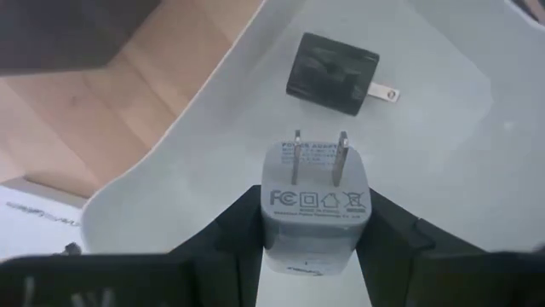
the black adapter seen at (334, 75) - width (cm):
4.1
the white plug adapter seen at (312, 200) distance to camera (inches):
3.0
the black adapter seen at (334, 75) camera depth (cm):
14.4
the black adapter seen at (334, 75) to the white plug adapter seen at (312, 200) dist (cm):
8.9
